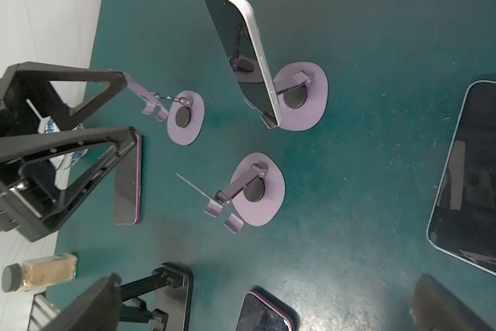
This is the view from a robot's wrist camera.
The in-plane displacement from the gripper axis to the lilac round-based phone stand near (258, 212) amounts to 0.2 in to the left and 7.1 in down.
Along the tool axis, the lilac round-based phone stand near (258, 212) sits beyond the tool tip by 9.3 in.
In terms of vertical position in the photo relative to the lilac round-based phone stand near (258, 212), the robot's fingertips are further down.
